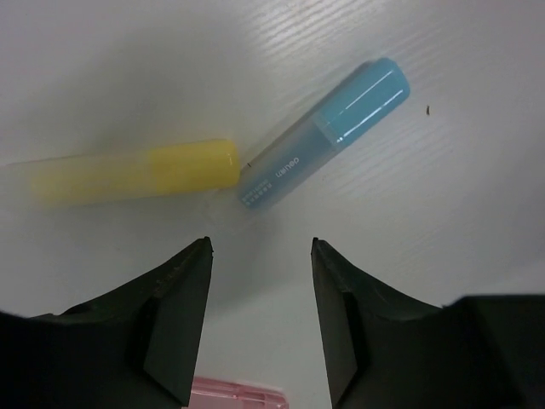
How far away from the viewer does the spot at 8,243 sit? 7 inches
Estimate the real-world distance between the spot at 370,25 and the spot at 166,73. 4 inches
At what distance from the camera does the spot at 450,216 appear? 8 inches
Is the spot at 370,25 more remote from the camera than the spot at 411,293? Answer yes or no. no
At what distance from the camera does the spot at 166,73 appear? 6 inches
